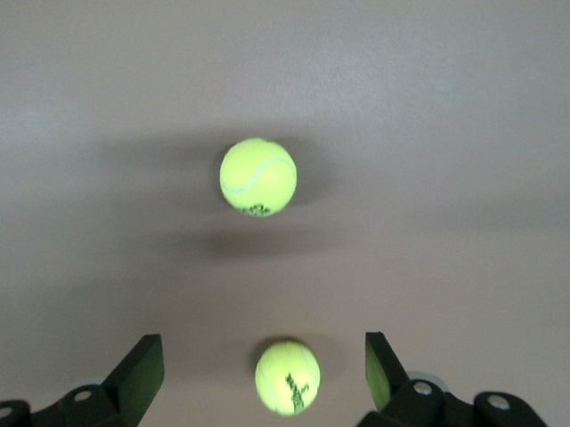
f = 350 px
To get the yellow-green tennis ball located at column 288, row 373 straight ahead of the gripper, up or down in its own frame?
You'd move down.
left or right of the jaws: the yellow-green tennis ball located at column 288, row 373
Right, no doubt.
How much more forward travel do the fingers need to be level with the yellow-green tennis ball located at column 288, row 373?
Looks like 6.5 in.
